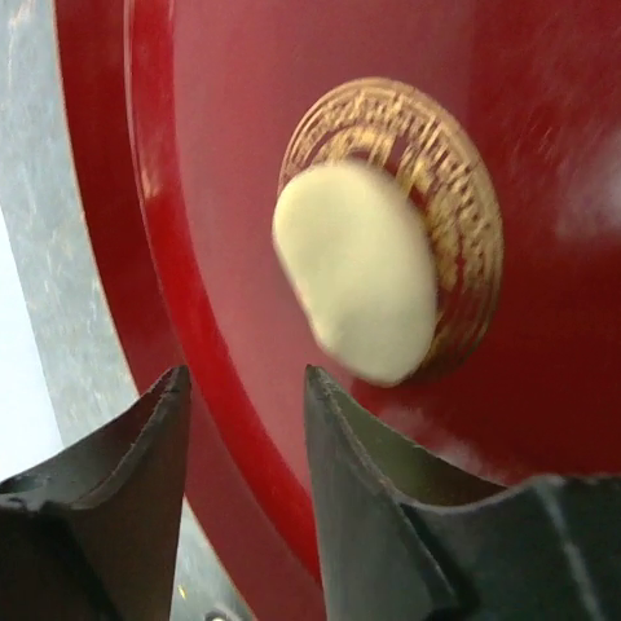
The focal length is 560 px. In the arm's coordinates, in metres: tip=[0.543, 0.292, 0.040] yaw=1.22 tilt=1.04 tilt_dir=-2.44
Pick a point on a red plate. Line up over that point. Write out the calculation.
Red plate: pixel (613, 337)
Going straight down, the gripper lands at: (323, 349)
Offset right in the image ≈ 0.072 m
Offset up in the image ≈ 0.036 m
Image right, in the arm's axes = (cos(yaw), sin(yaw)) = (cos(1.22), sin(1.22)) = (0.344, 0.939)
Image up, in the arm's axes = (-sin(yaw), cos(yaw)) = (-0.939, 0.344)
Move = offset right * image right + offset up * image up = 0.072 * (0.344, 0.939) + 0.036 * (-0.939, 0.344) = (-0.009, 0.080) m
Target = tip + move = (0.543, 0.292) + (-0.009, 0.080) = (0.534, 0.372) m
Distance to move = sqrt((-0.009)^2 + 0.080^2) = 0.081 m
Lined up already (within 0.02 m)? 0.081 >= 0.02, so no
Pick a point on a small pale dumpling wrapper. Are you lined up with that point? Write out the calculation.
Small pale dumpling wrapper: pixel (360, 272)
Going straight down, the gripper lands at: (323, 349)
Offset right in the image ≈ 0.019 m
Offset up in the image ≈ 0.032 m
Image right, in the arm's axes = (cos(yaw), sin(yaw)) = (cos(1.22), sin(1.22)) = (0.344, 0.939)
Image up, in the arm's axes = (-sin(yaw), cos(yaw)) = (-0.939, 0.344)
Move = offset right * image right + offset up * image up = 0.019 * (0.344, 0.939) + 0.032 * (-0.939, 0.344) = (-0.024, 0.029) m
Target = tip + move = (0.543, 0.292) + (-0.024, 0.029) = (0.519, 0.321) m
Distance to move = sqrt((-0.024)^2 + 0.029^2) = 0.038 m
Lined up (within 0.02 m)? 0.038 >= 0.02, so no
